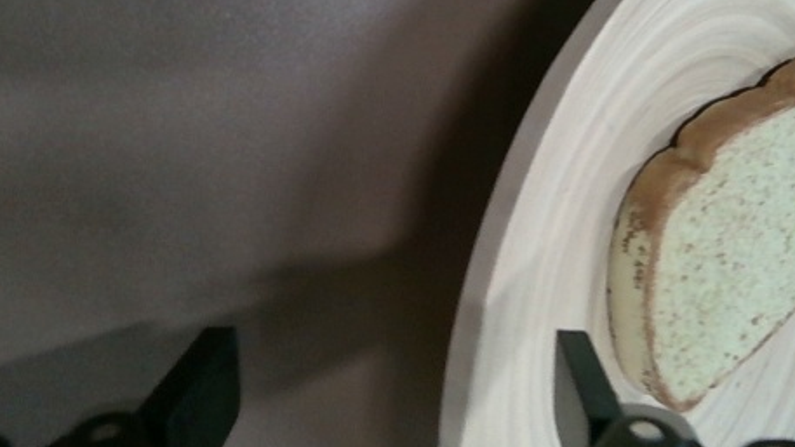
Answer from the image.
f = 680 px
Is the gripper lined up with the bread to within 0.05 m? Answer yes or no.
No

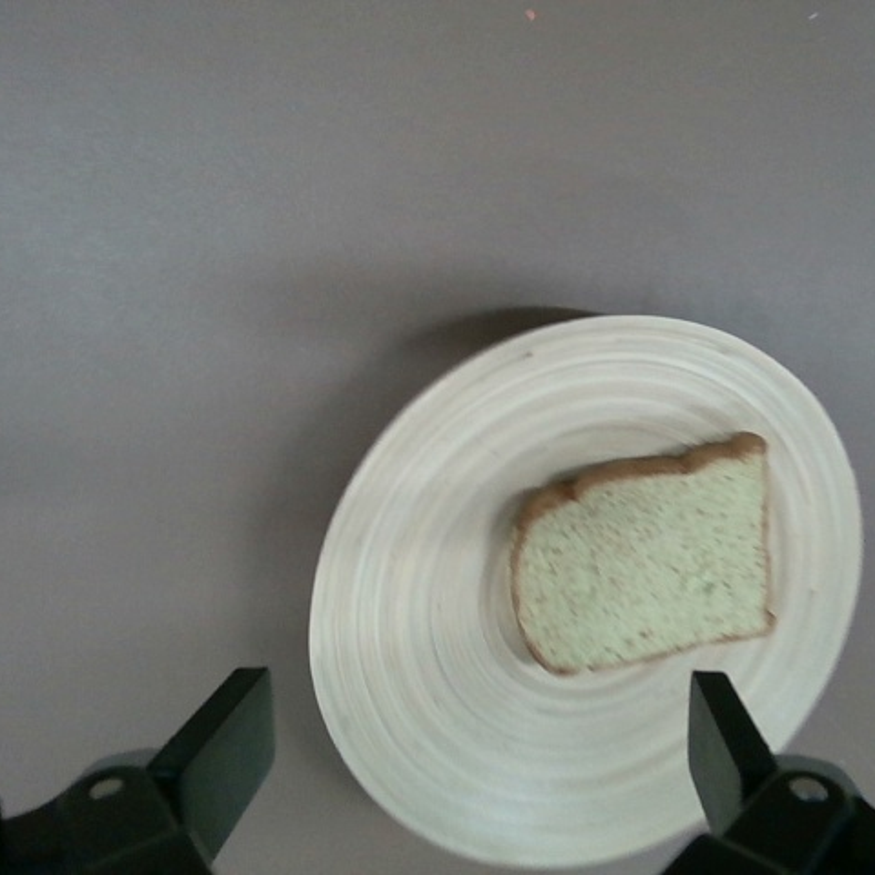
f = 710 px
Is the gripper lined up with the bread to within 0.04 m? Answer yes or no.
No

